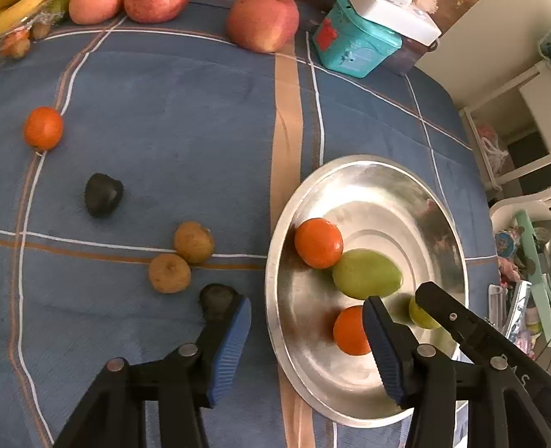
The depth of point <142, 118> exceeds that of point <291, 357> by 32 millimeters.
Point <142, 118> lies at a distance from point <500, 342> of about 270 millimeters.
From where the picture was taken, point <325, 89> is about 255 millimeters away.
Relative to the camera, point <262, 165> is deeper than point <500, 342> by 126 millimeters.
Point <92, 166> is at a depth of 152 millimeters.
